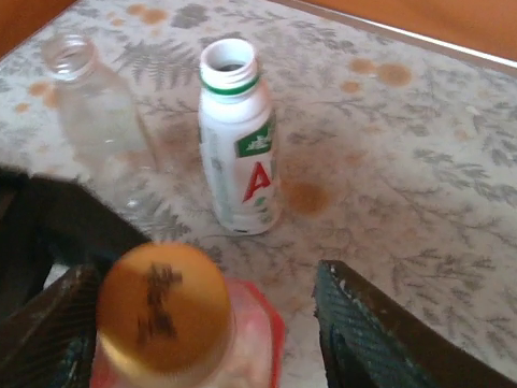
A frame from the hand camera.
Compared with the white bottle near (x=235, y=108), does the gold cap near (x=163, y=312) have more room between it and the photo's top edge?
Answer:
yes
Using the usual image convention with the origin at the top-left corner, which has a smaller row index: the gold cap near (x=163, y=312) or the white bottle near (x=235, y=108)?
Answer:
the white bottle
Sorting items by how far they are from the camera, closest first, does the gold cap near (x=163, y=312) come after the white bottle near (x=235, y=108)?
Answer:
no
